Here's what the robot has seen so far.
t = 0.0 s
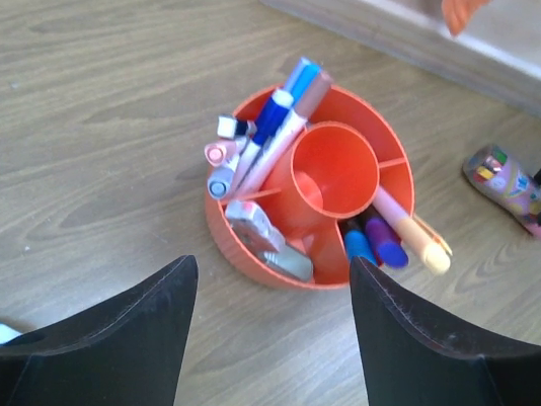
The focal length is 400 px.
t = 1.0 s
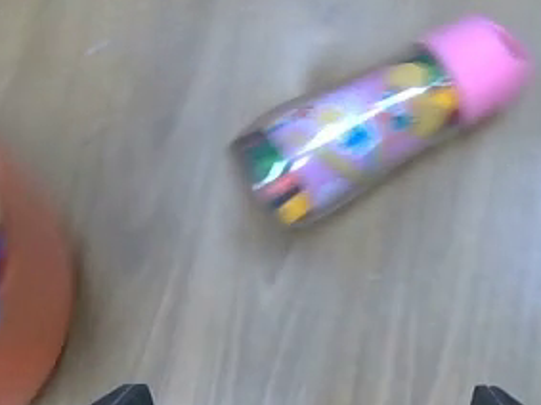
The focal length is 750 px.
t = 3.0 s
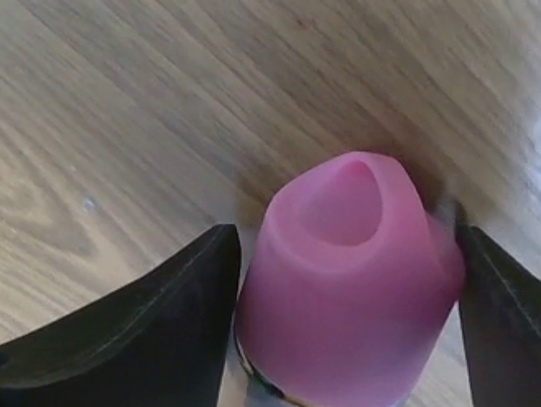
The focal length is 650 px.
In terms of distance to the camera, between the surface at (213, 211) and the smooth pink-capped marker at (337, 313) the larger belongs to the surface at (213, 211).
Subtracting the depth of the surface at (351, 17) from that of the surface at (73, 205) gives 3.9 centimeters.
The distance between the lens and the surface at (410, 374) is 13.7 centimeters.
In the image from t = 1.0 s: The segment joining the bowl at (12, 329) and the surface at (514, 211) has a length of 21.7 centimeters.
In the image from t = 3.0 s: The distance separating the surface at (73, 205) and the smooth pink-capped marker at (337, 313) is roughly 7.7 centimeters.
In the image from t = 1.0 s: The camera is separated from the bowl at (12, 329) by 26.7 centimeters.
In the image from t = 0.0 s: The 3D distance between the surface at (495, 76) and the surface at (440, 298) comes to 27.2 centimeters.
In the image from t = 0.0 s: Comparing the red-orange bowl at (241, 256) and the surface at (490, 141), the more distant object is the surface at (490, 141).
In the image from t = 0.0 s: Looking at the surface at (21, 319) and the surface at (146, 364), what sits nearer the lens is the surface at (146, 364).
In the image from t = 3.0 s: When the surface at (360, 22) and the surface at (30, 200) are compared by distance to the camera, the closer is the surface at (360, 22).
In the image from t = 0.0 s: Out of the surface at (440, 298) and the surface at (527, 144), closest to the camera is the surface at (440, 298).
